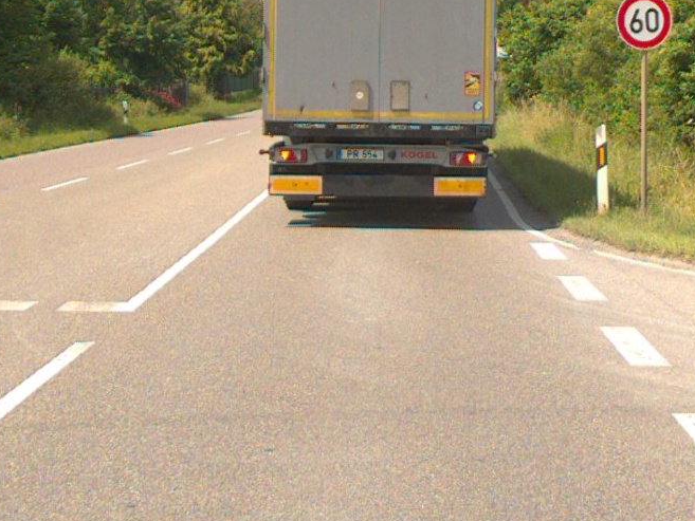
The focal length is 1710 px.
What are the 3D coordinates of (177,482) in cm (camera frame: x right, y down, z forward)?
(-67, 83, 687)

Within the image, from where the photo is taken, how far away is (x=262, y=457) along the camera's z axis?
23.9 feet

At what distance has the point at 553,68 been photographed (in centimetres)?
4812

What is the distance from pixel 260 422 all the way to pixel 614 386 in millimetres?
2027

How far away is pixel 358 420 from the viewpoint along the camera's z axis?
8.05 meters

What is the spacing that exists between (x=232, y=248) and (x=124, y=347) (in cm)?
610

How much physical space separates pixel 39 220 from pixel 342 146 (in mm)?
4158

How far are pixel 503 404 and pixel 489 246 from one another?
26.7ft

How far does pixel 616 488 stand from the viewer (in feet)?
21.8

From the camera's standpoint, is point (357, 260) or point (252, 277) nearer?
point (252, 277)

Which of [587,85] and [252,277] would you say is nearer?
[252,277]

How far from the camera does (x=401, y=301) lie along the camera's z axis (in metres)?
12.4

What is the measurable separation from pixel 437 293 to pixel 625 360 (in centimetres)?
321

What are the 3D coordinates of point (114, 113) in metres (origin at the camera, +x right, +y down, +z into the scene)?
(-7.98, -4.81, 58.94)

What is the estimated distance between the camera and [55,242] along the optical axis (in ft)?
55.2

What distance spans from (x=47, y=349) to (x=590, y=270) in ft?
19.2

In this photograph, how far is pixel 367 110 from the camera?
59.3ft

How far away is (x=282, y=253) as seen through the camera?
1584cm

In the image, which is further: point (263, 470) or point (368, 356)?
point (368, 356)

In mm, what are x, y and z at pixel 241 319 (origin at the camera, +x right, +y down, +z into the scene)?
(-701, 368, 11482)

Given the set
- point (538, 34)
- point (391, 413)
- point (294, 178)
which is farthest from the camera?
point (538, 34)

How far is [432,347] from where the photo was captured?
1026cm

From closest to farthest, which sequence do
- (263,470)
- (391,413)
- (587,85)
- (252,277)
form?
(263,470)
(391,413)
(252,277)
(587,85)
